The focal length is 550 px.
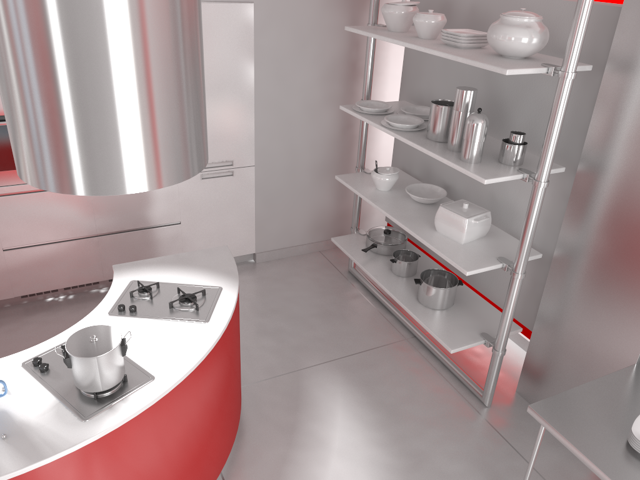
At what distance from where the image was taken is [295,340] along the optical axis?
3779 mm

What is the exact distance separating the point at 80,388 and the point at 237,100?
2.56 meters

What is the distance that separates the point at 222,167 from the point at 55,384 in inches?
94.4

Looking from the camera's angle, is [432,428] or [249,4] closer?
[432,428]

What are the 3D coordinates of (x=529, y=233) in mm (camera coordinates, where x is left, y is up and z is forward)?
(-1044, 33, 2768)

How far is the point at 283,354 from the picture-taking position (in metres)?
3.64

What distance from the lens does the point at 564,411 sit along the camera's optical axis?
2.34 m

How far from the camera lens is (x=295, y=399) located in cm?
328

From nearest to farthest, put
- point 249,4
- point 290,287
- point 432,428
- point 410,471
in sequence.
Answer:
point 410,471 < point 432,428 < point 249,4 < point 290,287

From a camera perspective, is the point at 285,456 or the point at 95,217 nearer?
the point at 285,456

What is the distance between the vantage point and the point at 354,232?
14.5 ft

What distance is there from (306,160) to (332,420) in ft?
7.04

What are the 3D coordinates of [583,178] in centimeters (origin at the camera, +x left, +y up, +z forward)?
(-130, 30, 274)

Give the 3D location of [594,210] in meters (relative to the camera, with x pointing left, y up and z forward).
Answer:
(-1.34, 0.15, 2.71)

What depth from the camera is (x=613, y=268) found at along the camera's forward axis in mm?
2671

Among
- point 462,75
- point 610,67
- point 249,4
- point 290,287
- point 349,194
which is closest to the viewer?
point 610,67

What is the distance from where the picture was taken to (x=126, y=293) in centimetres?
261

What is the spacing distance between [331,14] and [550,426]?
311 centimetres

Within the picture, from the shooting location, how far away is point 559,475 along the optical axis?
2.88 metres

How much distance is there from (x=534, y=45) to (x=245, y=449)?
8.10 feet

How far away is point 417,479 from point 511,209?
161 cm

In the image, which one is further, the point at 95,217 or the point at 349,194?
the point at 349,194

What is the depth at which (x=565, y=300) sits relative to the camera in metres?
2.97
